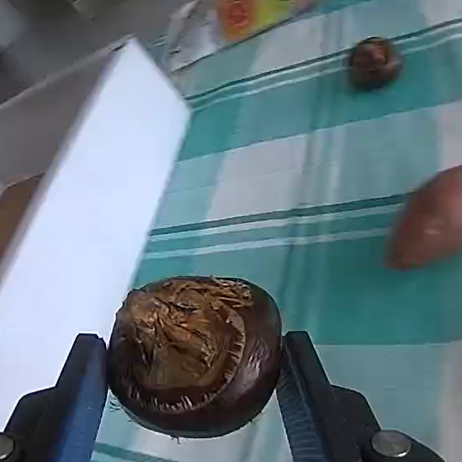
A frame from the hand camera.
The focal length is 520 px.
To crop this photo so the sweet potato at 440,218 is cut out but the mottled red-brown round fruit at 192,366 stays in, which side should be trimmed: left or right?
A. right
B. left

A

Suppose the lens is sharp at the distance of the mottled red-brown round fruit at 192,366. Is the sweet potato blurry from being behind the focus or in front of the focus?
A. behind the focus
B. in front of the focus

A

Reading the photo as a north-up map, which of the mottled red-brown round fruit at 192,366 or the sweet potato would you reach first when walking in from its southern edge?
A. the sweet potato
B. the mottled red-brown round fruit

B

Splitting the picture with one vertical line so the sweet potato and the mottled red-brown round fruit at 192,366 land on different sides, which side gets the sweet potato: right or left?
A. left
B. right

B

